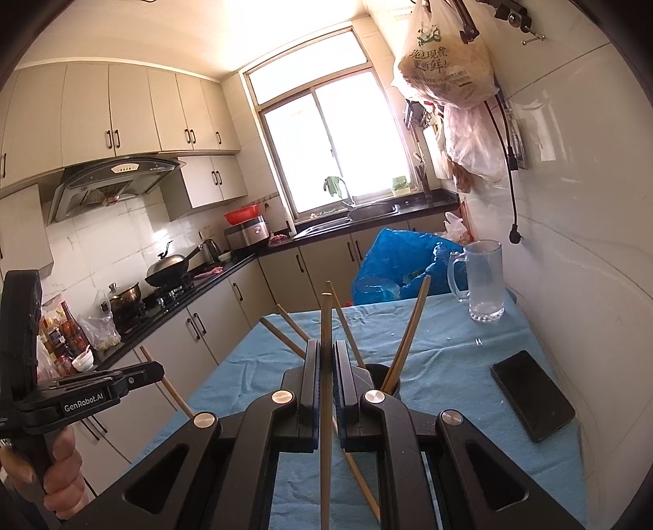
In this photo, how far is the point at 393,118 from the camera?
1.623 meters

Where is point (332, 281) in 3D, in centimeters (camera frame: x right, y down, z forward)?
(7.0, -0.7, 172.5)

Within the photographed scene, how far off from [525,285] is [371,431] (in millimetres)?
756

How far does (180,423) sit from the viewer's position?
1.296 ft

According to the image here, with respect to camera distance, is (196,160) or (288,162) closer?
(196,160)

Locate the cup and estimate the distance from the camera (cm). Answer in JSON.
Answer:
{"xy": [380, 376], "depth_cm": 29.2}

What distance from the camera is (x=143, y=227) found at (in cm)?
144.4

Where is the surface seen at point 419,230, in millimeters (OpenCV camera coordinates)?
(587, -309, 1414)

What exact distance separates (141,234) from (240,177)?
3.631 ft

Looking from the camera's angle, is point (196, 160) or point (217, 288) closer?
point (217, 288)

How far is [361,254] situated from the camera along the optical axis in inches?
62.34

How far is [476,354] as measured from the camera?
0.362m

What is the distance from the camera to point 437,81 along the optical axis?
1.232 feet

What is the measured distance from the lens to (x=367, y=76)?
5.116 ft

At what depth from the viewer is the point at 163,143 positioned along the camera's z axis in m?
1.230

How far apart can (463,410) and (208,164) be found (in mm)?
2188

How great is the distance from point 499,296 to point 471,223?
850 millimetres
